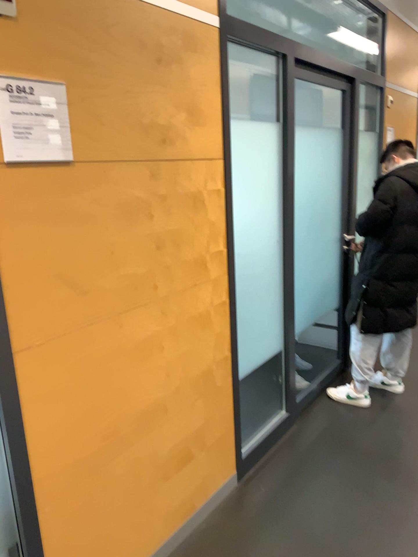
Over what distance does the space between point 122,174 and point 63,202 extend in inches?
10.0

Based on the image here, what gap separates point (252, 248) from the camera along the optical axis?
7.58 feet

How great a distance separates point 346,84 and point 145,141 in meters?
1.89

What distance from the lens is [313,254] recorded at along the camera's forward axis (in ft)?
10.2

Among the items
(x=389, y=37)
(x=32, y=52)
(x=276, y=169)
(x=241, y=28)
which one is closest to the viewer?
(x=32, y=52)

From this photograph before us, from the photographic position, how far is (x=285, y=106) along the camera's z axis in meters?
2.38

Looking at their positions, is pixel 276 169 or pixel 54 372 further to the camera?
pixel 276 169

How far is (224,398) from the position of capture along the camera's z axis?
2.19 metres

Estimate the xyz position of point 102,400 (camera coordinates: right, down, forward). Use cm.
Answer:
(-35, 43, 155)

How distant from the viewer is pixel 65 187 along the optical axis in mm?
1342

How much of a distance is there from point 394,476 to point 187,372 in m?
1.22

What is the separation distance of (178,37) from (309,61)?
1.17 meters

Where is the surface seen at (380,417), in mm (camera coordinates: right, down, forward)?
(1053, 886, 2818)

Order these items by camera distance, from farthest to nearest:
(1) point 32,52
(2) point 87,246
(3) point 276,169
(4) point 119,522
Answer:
(3) point 276,169, (4) point 119,522, (2) point 87,246, (1) point 32,52

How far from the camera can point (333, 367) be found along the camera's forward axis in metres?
3.36

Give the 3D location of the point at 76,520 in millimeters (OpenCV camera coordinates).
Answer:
(-430, 808, 1509)

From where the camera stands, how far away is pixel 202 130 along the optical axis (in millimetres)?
1860

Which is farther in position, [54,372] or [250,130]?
[250,130]

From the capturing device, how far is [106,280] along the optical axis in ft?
4.97

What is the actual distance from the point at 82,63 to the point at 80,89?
0.25 feet

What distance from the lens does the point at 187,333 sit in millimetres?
1902

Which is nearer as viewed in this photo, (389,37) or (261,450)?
(261,450)

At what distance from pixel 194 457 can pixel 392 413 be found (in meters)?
1.46
